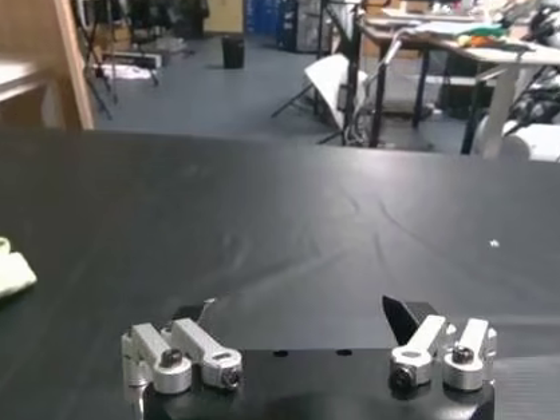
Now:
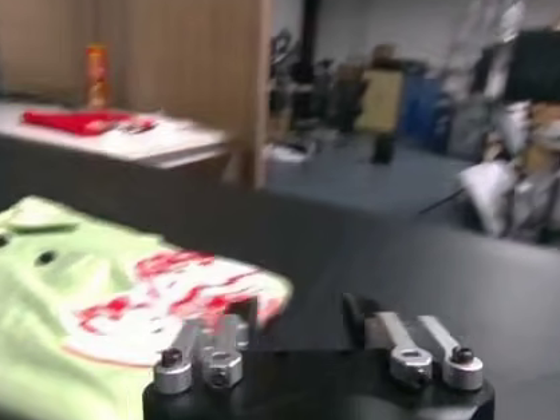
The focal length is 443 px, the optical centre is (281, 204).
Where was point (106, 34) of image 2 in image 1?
out of view
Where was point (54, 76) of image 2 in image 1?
out of view
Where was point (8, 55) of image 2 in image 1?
out of view
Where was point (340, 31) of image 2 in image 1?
out of view
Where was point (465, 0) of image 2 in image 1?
out of view
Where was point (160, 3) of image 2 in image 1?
out of view
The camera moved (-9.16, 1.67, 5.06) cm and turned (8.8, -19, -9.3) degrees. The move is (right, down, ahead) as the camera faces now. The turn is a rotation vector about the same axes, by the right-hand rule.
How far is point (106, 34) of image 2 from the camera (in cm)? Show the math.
In image 1: out of view, so can't triangulate
Estimated depth: about 153.9 cm
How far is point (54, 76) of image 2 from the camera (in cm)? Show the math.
In image 1: out of view, so can't triangulate
Estimated depth: about 164.9 cm
